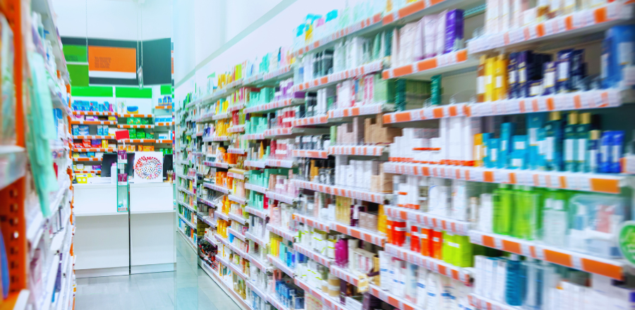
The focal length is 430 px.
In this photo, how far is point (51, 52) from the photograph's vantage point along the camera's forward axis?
3275mm

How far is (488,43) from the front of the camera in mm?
2143

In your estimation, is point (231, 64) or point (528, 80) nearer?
point (528, 80)

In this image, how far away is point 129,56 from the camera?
1145cm

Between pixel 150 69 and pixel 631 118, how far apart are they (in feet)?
37.1

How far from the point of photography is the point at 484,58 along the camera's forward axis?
226 centimetres

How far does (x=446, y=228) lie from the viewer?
7.78 feet

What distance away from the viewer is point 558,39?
2074 millimetres

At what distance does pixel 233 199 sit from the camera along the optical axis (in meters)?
5.93

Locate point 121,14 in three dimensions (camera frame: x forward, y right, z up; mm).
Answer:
(12469, -5622, 4042)

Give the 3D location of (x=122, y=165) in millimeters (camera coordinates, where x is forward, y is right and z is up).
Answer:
(7203, -3236, -170)

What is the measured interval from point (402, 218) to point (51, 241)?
2358 millimetres

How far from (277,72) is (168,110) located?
29.0ft

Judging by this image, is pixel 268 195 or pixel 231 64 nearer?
pixel 268 195

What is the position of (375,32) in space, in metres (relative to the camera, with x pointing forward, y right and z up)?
(3.26, 0.44, 0.92)

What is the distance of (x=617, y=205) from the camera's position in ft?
5.61

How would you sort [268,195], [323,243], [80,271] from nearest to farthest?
[323,243] → [268,195] → [80,271]

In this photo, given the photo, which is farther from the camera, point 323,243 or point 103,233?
point 103,233

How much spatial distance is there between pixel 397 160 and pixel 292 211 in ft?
6.03

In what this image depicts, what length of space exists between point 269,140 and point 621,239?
405 centimetres

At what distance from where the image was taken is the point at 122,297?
6.16 m

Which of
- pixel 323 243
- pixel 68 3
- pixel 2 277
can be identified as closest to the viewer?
pixel 2 277

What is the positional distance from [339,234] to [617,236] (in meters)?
2.31
